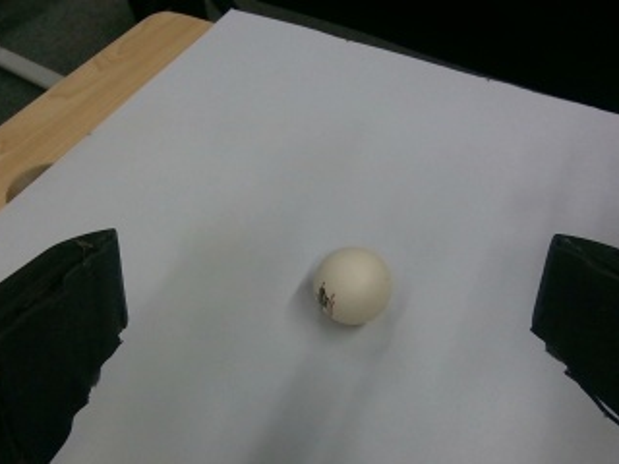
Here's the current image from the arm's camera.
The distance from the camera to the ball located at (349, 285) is 204 millimetres.
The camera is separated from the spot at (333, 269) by 208 millimetres.
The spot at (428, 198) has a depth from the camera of 281 millimetres.
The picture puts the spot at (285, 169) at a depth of 293 millimetres.
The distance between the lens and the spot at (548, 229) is 268 millimetres.
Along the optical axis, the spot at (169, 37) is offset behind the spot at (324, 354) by 201 millimetres.
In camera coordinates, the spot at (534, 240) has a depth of 263 millimetres.
